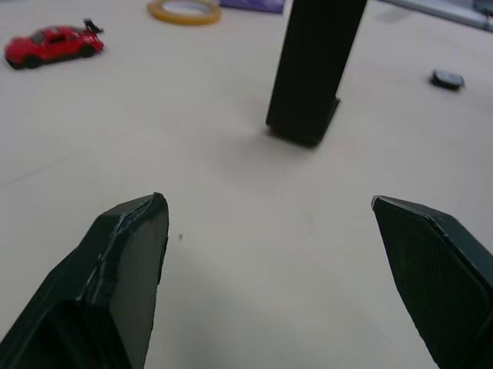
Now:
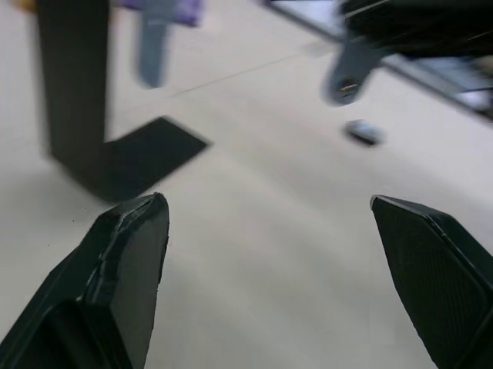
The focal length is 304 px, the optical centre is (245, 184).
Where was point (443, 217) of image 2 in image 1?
on the gripper
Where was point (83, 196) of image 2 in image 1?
[240, 126]
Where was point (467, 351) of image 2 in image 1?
on the gripper
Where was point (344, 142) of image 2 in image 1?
[425, 86]
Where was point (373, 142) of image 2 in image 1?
[454, 85]
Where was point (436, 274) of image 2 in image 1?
on the gripper
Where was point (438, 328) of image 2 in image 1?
on the gripper
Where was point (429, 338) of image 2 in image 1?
on the gripper
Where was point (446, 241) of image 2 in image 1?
on the gripper
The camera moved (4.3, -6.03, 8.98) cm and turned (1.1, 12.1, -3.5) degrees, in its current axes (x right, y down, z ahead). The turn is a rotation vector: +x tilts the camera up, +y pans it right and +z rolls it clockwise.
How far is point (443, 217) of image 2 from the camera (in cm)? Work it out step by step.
Match in image 1: it moves with the camera, so can't triangulate
Depth ≈ 7.2 cm
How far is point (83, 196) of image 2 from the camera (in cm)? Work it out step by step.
Match in image 1: (240, 126)
Lens distortion: small
Without the rotation = (240, 126) rotated by (-1.1, -12.1, 3.5) degrees = (178, 128)
Parallax in x = 178 - 83 = 95 px
Pixels from centre = 178 - 245 = -67 px
Depth = (focal length * move right - pixels from centre * move ahead) / parallax = (304 * 4.3 - (-67) * 8.98) / 95 = (1307.2 - (-601.66)) / 95 = 1908.86 / 95 = 20.1 cm
